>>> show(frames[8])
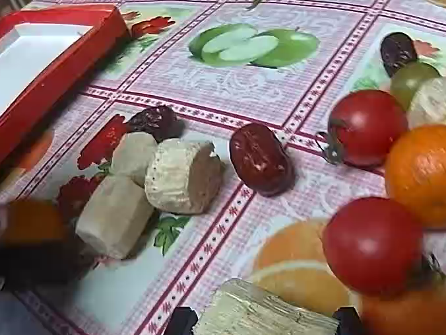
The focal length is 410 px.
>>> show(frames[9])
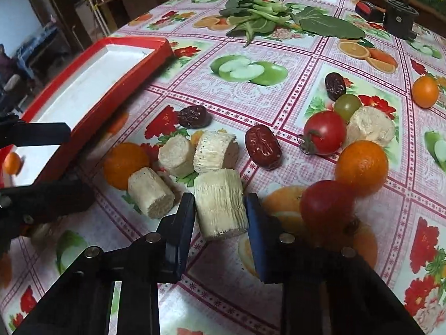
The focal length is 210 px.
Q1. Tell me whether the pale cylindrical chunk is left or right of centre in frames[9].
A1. left

